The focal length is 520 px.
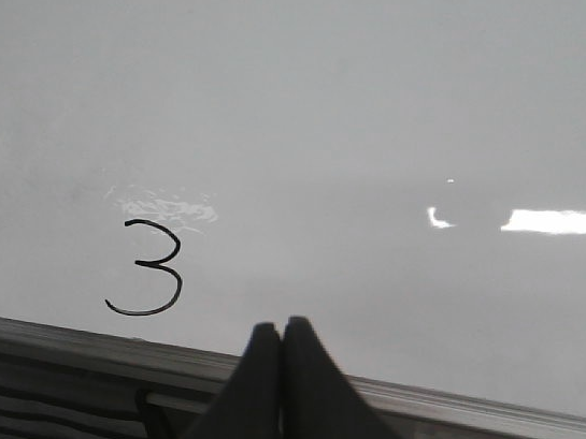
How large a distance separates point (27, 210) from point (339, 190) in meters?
0.261

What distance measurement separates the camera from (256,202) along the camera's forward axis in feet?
1.195

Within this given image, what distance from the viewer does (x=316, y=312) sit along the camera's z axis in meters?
0.352

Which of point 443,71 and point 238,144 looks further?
point 238,144

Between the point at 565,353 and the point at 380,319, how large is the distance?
105 millimetres

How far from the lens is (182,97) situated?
380 millimetres

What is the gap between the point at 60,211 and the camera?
41.9cm

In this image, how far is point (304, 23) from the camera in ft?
1.140

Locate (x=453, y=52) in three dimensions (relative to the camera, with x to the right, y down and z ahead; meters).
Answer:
(0.096, -0.100, 0.318)

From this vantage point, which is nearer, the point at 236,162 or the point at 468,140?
the point at 468,140

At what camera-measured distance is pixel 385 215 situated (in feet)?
1.100

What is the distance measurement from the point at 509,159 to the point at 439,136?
4.2 cm

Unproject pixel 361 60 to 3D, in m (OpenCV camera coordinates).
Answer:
(0.044, -0.101, 0.336)

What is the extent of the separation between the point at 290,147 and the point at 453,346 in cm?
16.3

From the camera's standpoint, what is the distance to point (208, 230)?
37.7 cm

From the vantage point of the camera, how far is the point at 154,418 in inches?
20.51

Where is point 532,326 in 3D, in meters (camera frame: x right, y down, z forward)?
(0.139, 0.062, 0.310)

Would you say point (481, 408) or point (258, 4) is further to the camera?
point (258, 4)

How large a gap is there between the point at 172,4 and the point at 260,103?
0.331 ft

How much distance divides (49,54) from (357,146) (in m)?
0.260

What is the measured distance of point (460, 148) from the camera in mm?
319
